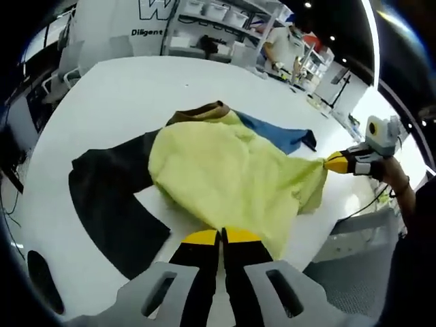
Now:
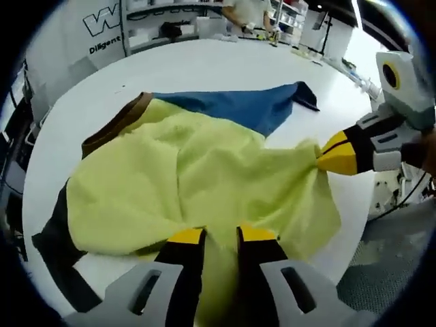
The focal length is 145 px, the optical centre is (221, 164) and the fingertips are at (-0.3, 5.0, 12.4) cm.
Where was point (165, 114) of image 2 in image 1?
[234, 122]
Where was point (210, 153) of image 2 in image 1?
[264, 152]
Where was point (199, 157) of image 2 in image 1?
[256, 152]
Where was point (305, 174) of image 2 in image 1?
[316, 168]
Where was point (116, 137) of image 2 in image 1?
[203, 122]
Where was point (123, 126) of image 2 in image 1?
[208, 118]
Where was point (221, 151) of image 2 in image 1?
[268, 153]
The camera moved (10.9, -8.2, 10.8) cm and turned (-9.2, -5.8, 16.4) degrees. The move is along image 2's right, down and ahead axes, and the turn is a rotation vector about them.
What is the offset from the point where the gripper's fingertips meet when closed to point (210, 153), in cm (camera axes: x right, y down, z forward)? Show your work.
Same point in image 1: (264, 152)
Lens distortion: small
Without the rotation = (264, 152) rotated by (9.2, 5.8, -16.4) degrees = (273, 113)
Shift in x = 273 - 210 = 63 px
Pixels from centre = 273 - 221 = 52 px
Depth = (focal length * move right - pixels from centre * move ahead) / shift = (145 * 10.9 - 52 * 10.8) / 63 = (1580.5 - 561.6) / 63 = 1018.9 / 63 = 16.2 cm
Right of the camera = (x - centre x) * depth / focal length = (210 - 221) * 16.2 / 145 = -1.2 cm
Down from the camera = (y - centre y) * depth / focal length = (153 - 164) * 16.2 / 145 = -1.2 cm
Offset = (right, down, depth) - fingertips = (-1.2, -1.2, 16.2) - (-0.3, 5.0, 12.4) = (-0.9, -6.2, 3.8) cm
Would closing now pinch that exact spot? no
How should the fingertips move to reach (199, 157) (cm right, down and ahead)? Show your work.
Same point in image 1: (256, 152)
Lens distortion: small
Without the rotation = (256, 152) rotated by (9.2, 5.8, -16.4) degrees = (265, 115)
Shift in x = 265 - 199 = 66 px
Pixels from centre = 265 - 221 = 44 px
Depth = (focal length * move right - pixels from centre * move ahead) / shift = (145 * 10.9 - 44 * 10.8) / 66 = (1580.5 - 475.2) / 66 = 1105.3 / 66 = 16.7 cm
Right of the camera = (x - centre x) * depth / focal length = (199 - 221) * 16.7 / 145 = -2.5 cm
Down from the camera = (y - centre y) * depth / focal length = (157 - 164) * 16.7 / 145 = -0.8 cm
Offset = (right, down, depth) - fingertips = (-2.5, -0.8, 16.7) - (-0.3, 5.0, 12.4) = (-2.2, -5.8, 4.3) cm
Would closing now pinch that exact spot? no
